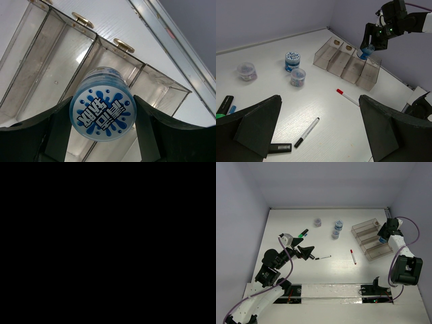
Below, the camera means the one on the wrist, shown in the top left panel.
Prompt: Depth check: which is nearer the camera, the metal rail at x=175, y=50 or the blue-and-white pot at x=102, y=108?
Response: the blue-and-white pot

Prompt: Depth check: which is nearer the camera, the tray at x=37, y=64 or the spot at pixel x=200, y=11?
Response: the spot at pixel x=200, y=11

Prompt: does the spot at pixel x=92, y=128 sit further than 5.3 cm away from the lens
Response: yep

